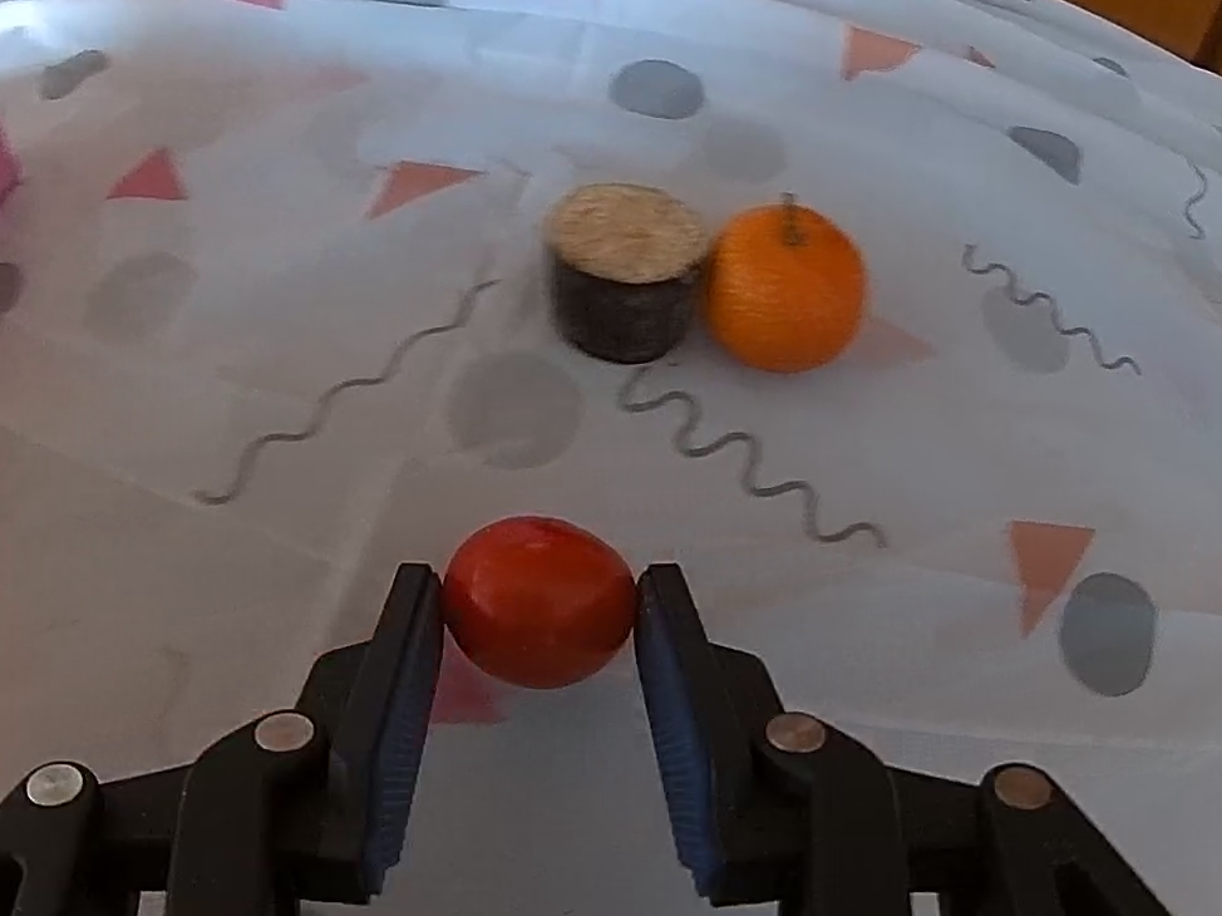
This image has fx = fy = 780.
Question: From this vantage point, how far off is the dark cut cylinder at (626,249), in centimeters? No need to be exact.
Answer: 17 centimeters.

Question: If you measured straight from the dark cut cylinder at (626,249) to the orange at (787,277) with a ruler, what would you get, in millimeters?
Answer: 35 millimeters.

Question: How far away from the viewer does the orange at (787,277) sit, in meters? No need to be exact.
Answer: 0.16 meters.

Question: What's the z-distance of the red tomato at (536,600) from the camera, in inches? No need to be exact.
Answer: 4 inches.

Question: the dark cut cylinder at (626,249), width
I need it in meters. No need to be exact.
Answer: 0.03 meters.

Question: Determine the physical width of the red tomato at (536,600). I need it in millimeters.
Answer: 29 millimeters.

